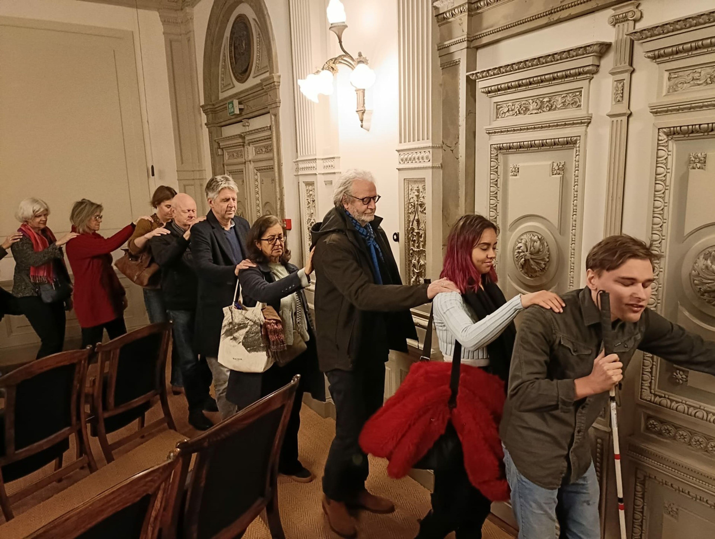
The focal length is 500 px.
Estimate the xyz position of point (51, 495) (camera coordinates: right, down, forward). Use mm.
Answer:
(-1670, 1229, 2701)

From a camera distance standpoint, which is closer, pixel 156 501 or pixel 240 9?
pixel 156 501

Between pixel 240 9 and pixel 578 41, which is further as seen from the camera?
pixel 240 9

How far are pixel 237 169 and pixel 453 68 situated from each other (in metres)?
2.91

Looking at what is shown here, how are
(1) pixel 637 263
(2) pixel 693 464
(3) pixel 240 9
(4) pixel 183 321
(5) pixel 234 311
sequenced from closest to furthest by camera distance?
1. (1) pixel 637 263
2. (2) pixel 693 464
3. (5) pixel 234 311
4. (4) pixel 183 321
5. (3) pixel 240 9

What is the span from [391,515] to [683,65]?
2266 millimetres

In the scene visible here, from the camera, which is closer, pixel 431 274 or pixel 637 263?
pixel 637 263

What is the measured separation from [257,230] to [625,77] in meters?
1.63

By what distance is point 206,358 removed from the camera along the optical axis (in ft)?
9.79

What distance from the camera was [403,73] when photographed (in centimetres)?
260

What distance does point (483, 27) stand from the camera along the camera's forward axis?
2.20 meters

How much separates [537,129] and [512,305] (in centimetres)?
93

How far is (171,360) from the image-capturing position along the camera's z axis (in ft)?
13.8

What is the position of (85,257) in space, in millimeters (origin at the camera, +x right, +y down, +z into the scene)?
(-1941, -85, 3537)

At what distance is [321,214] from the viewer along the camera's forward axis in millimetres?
3480

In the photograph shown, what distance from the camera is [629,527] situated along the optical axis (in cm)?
201

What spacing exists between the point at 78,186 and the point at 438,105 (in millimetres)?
4194

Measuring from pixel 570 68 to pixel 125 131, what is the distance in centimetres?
475

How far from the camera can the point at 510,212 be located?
225 cm

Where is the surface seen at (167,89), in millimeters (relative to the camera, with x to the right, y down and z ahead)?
(-2057, -1949, 5355)

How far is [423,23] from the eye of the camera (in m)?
2.45

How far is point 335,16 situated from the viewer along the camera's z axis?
8.93 feet

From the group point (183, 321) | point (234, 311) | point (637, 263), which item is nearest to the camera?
point (637, 263)
